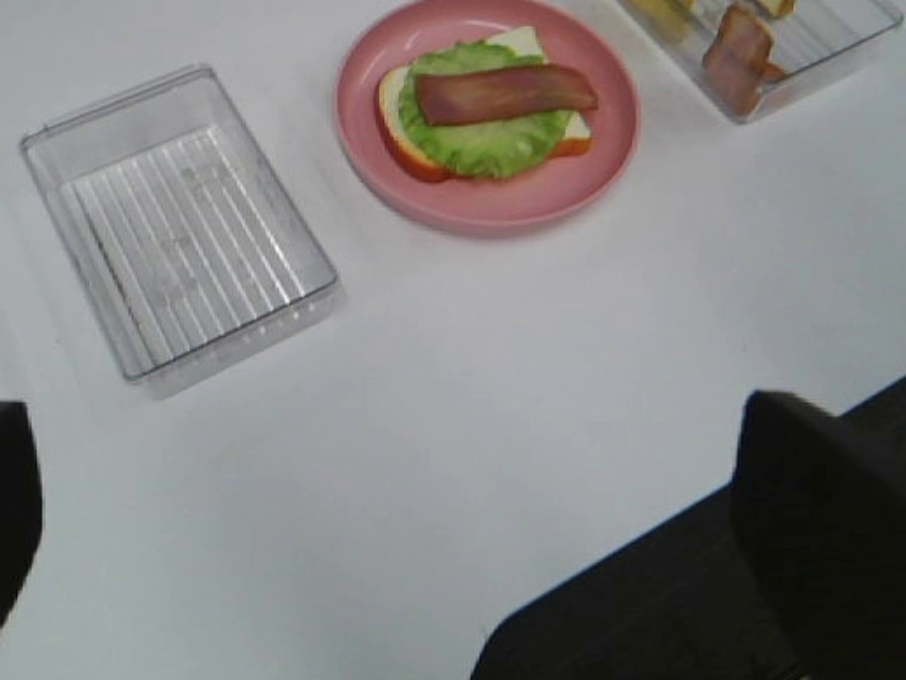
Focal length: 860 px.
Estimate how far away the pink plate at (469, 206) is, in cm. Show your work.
Real size ≈ 20.7 cm
Opposite edges: (336, 114), (638, 114)
Size in the image = 638 - 336 = 302 px
Distance from the camera = focal length × real size / size in the image = 860 × 20.7 / 302 = 58.9 cm
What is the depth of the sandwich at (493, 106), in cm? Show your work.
Real size ≈ 14.6 cm
Opposite edges: (385, 141), (585, 78)
Size in the image = √((585 - 385)² + (141 - 78)²) = 210 px
Distance from the camera = focal length × real size / size in the image = 860 × 14.6 / 210 = 59.8 cm
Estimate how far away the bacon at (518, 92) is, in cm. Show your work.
Real size ≈ 12.0 cm
Opposite edges: (419, 101), (590, 87)
Size in the image = √((590 - 419)² + (101 - 87)²) = 172 px
Distance from the camera = focal length × real size / size in the image = 860 × 12.0 / 172 = 60.0 cm
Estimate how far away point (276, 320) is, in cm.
52.1
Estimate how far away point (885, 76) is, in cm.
64.9
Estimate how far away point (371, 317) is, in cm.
54.3
